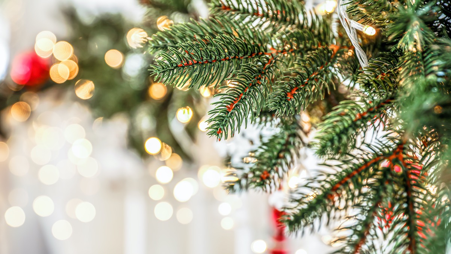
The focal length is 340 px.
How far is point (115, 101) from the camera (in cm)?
60.6
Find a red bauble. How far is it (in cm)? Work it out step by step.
Pixel: (29, 69)
Edges: (11, 68), (49, 70)
Size in pixels = sqrt((49 - 11)**2 + (70 - 68)**2) = 38 px
True size ~ 7.1 cm
Depth = focal length * true size / size in pixels = 340 * 7.1 / 38 = 63.5 cm
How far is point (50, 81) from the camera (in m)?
0.64
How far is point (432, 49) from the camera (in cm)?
22.2
